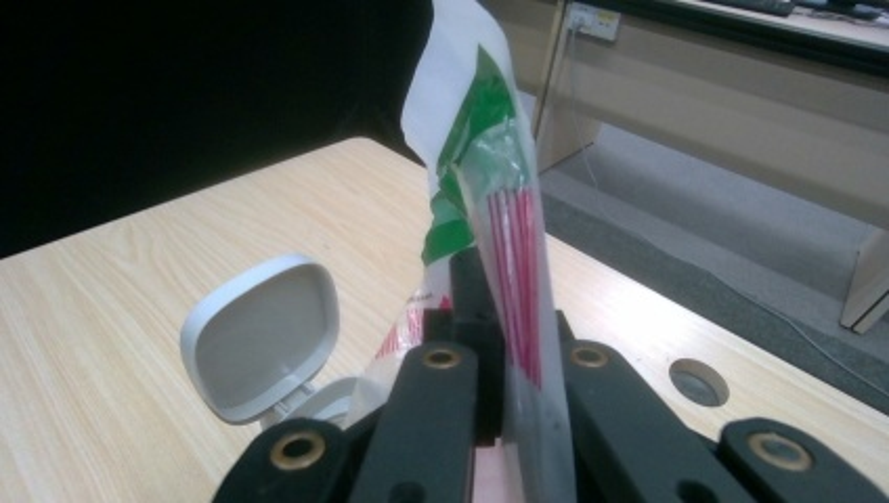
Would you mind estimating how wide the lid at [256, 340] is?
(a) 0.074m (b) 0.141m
a
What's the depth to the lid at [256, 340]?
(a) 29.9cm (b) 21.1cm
b
